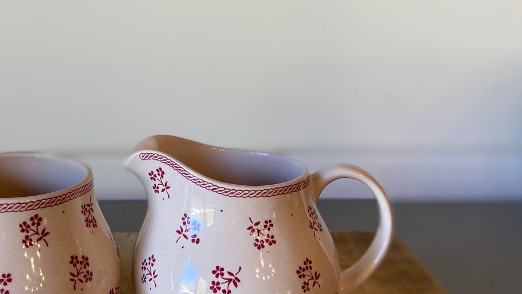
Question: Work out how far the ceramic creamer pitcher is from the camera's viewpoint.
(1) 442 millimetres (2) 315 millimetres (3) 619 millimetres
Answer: (3) 619 millimetres

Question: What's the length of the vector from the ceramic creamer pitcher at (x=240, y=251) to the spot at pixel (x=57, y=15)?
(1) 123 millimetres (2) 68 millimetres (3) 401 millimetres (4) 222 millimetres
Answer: (3) 401 millimetres

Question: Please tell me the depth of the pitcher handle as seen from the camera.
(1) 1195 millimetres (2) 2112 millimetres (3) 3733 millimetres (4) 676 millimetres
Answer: (4) 676 millimetres

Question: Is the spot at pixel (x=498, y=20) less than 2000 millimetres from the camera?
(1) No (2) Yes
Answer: (2) Yes

